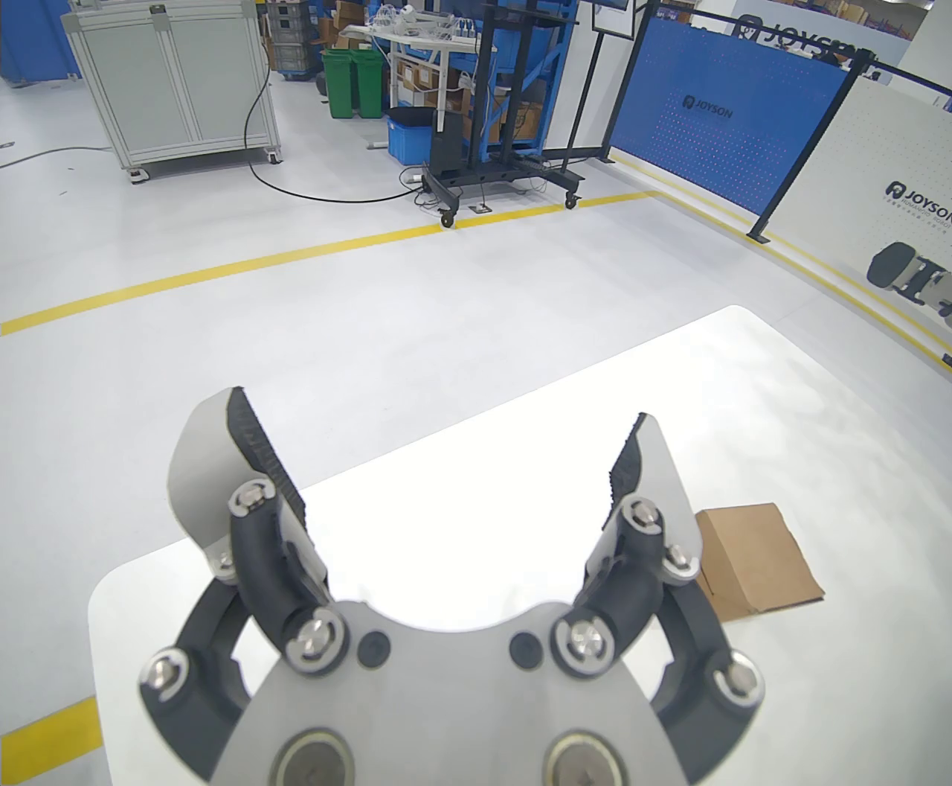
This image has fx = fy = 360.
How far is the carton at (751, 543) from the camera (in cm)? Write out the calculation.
Real span: about 8.3 cm
Endpoints: (744, 506), (766, 612)
Span in the image = sqrt((766 - 744)^2 + (612 - 506)^2) = 108 px
Depth = focal length * real span / span in the image = 360 * 8.3 / 108 = 27.7 cm
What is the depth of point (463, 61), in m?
2.13
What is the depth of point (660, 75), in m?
2.65
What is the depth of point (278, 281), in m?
1.57
